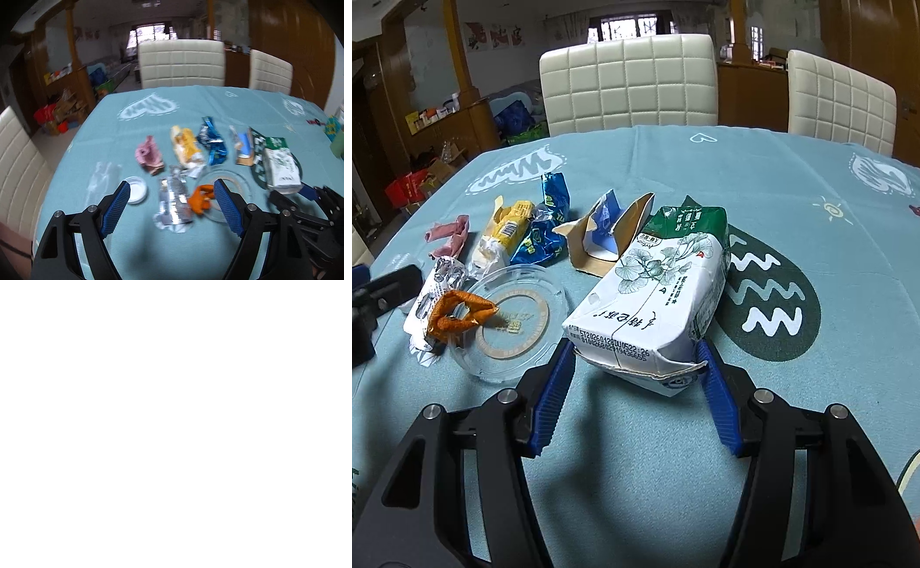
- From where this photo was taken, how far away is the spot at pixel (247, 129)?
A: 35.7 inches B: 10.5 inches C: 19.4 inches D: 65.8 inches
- B
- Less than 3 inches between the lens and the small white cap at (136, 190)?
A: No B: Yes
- A
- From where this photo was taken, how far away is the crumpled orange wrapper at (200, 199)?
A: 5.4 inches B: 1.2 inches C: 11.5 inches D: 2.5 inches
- A
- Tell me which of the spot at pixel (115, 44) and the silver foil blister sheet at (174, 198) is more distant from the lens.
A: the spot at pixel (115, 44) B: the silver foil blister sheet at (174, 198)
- A
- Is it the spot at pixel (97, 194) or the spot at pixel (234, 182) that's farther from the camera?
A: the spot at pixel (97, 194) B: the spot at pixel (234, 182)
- B
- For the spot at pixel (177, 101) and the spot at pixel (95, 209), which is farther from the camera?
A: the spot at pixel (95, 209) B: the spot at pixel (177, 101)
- B
